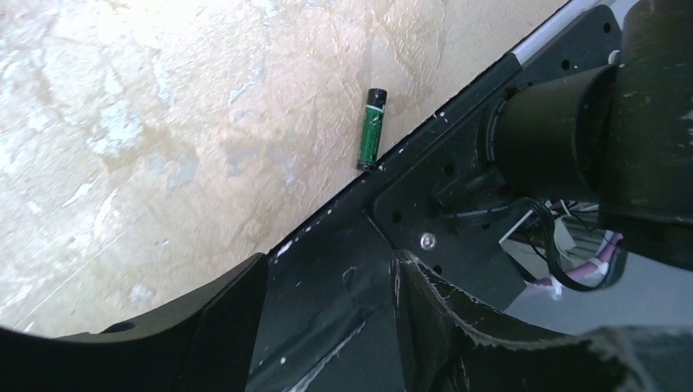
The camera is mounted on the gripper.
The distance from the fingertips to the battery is 7.6 cm.
